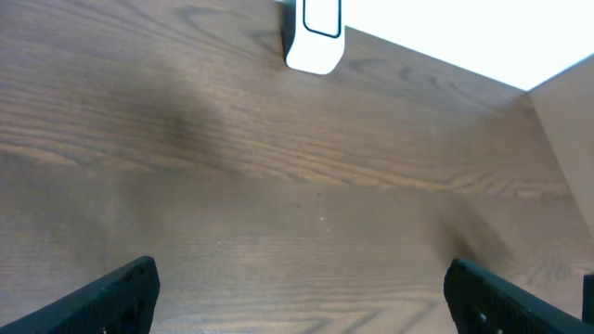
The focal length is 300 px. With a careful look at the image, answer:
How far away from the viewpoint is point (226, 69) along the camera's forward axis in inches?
17.36

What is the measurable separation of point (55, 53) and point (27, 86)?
0.05 metres

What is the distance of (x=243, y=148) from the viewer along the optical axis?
405 mm

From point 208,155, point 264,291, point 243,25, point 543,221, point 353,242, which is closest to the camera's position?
point 264,291

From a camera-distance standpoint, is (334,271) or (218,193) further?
(334,271)

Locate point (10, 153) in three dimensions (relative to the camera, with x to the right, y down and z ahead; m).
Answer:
(-0.281, -0.014, 0.290)

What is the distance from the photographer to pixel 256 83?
456mm

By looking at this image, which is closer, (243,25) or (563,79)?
(243,25)

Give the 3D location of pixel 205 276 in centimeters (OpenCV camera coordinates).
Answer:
(-10.1, 11.9, 32.6)

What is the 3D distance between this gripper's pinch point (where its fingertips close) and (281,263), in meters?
0.29

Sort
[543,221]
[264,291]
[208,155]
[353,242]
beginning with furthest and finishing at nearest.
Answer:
[543,221] → [353,242] → [208,155] → [264,291]

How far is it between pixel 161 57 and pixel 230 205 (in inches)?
8.72

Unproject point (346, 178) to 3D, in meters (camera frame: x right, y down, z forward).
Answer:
(0.073, 0.017, 0.465)

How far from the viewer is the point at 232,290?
33.3 cm

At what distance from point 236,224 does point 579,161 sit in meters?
0.90

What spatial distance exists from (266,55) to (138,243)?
1.100 ft

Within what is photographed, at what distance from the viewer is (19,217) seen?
0.903 feet

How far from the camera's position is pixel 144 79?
0.38 m

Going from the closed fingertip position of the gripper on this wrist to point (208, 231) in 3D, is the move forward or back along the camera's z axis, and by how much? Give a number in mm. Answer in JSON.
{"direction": "forward", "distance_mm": 250}

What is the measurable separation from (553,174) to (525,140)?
0.11 metres

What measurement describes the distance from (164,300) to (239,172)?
0.546ft

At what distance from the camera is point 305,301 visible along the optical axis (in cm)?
36.5

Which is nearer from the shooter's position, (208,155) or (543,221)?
(208,155)

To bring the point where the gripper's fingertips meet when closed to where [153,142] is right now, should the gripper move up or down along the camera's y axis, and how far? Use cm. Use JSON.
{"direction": "up", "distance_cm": 6.3}

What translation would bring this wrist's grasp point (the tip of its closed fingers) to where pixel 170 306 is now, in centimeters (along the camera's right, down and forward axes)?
(-12.9, 10.7, 20.6)

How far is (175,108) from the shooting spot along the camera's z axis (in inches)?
15.12

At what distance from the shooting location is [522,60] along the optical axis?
75.8 centimetres
